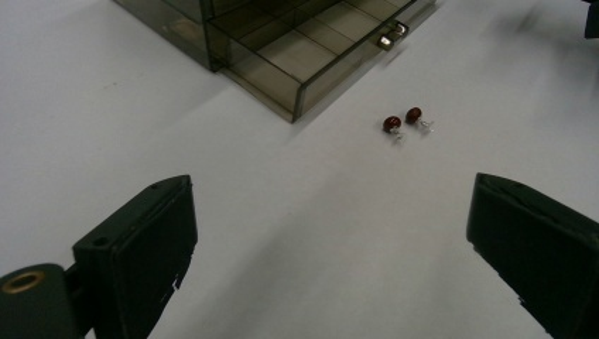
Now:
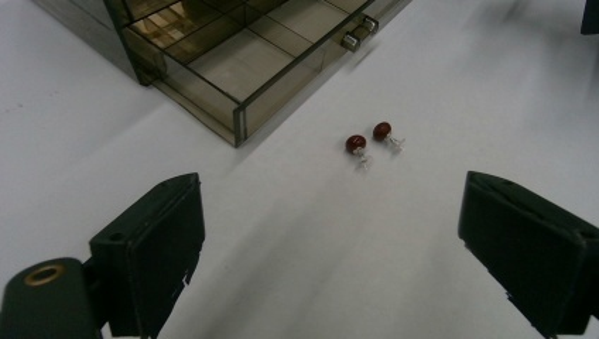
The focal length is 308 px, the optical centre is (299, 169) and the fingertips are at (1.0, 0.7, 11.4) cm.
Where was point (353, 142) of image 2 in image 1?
[390, 122]
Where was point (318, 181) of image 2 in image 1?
[361, 152]
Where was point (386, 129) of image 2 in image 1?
[417, 113]
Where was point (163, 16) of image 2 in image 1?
[232, 16]
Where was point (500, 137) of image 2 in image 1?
[514, 127]
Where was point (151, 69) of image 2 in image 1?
[219, 59]
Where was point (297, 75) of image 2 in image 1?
[340, 68]
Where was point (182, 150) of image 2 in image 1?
[247, 124]
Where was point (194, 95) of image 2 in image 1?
[254, 80]
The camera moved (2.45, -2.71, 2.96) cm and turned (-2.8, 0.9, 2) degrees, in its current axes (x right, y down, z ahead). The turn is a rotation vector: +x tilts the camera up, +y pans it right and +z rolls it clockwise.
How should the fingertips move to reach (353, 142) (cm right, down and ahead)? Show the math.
Match in image 1: (390, 122)
Lens distortion: small
Without the rotation = (390, 122) rotated by (2.8, -0.9, -2) degrees = (384, 104)
Parallax in y = 104 - 142 = -38 px
Pixels from centre = 104 - 169 = -65 px
Depth = (focal length · move down - pixels from centre · move ahead) / parallax = (308 · (-2.71) - (-65) · 2.96) / (-38) = (-834.68 - (-192.4)) / (-38) = -642.28 / (-38) = 16.9 cm
Right of the camera = (x - centre x) · depth / focal length = (353 - 299) · 16.9 / 308 = 3.0 cm
Down from the camera = (y - centre y) · depth / focal length = (142 - 169) · 16.9 / 308 = -1.5 cm
Offset = (right, down, depth) - fingertips = (3.0, -1.5, 16.9) - (1.0, 0.7, 11.4) = (2.0, -2.2, 5.5) cm
Would the fingertips close on that exact spot? no
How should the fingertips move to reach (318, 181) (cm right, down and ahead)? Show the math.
Match in image 1: (361, 152)
Lens distortion: small
Without the rotation = (361, 152) rotated by (2.8, -0.9, -2) degrees = (355, 135)
Parallax in y = 135 - 181 = -46 px
Pixels from centre = 135 - 169 = -34 px
Depth = (focal length · move down - pixels from centre · move ahead) / parallax = (308 · (-2.71) - (-34) · 2.96) / (-46) = (-834.68 - (-100.64)) / (-46) = -734.04 / (-46) = 16.0 cm
Right of the camera = (x - centre x) · depth / focal length = (318 - 299) · 16.0 / 308 = 1.0 cm
Down from the camera = (y - centre y) · depth / focal length = (181 - 169) · 16.0 / 308 = 0.6 cm
Offset = (right, down, depth) - fingertips = (1.0, 0.6, 16.0) - (1.0, 0.7, 11.4) = (0.0, -0.1, 4.6) cm
Would the fingertips close on that exact spot? no
